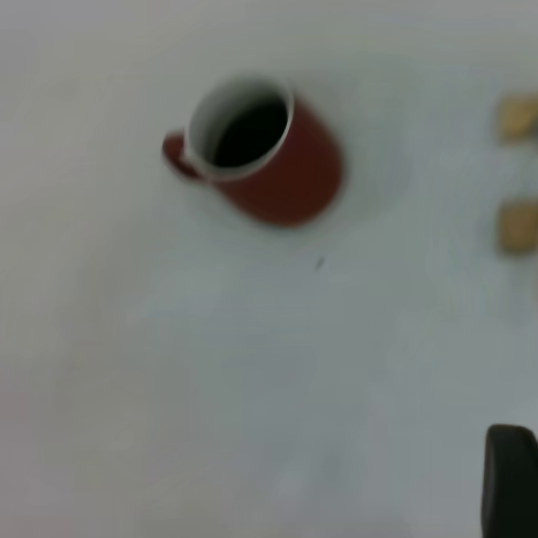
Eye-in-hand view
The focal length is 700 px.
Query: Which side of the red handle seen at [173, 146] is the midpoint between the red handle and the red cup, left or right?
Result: right
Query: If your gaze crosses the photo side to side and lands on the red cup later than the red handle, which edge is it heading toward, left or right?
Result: right
